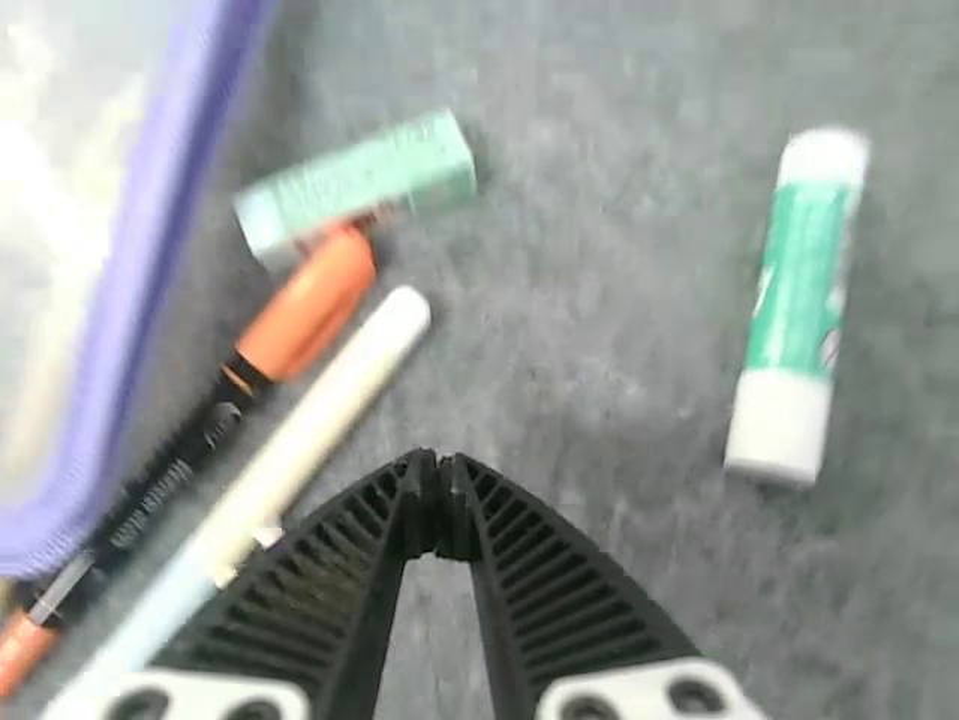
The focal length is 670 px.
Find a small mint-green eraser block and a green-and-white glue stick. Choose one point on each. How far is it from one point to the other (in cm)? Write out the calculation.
Small mint-green eraser block: at (361, 183), depth ≈ 16.8 cm
Green-and-white glue stick: at (793, 300), depth ≈ 15.4 cm
Offset across the image ≈ 10.5 cm
Depth offset = 16.8 − 15.4 = 1.4 cm
Distance = √(offset across the image² + depth offset²) = √(10.5² + 1.4²) = 10.6 cm
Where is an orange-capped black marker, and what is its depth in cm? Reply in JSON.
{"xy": [292, 332], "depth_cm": 16.6}
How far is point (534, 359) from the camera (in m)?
0.173
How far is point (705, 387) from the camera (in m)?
0.170
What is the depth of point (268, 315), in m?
0.166
